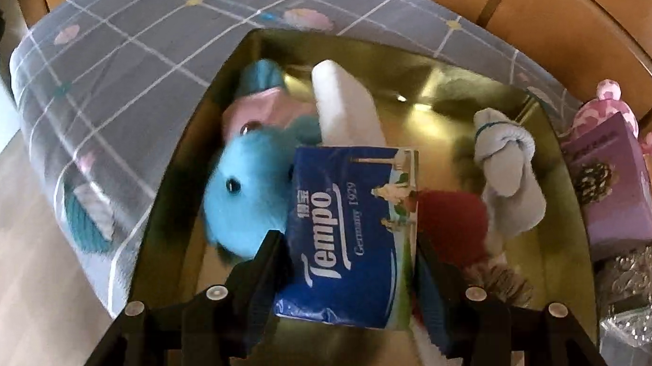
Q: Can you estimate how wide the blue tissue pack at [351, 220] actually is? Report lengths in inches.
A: 1.9 inches
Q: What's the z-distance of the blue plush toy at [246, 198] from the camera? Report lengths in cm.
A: 13.0 centimetres
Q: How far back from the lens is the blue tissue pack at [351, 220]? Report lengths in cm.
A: 10.5 centimetres
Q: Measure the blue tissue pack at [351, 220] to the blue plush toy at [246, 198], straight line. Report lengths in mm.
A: 55 millimetres
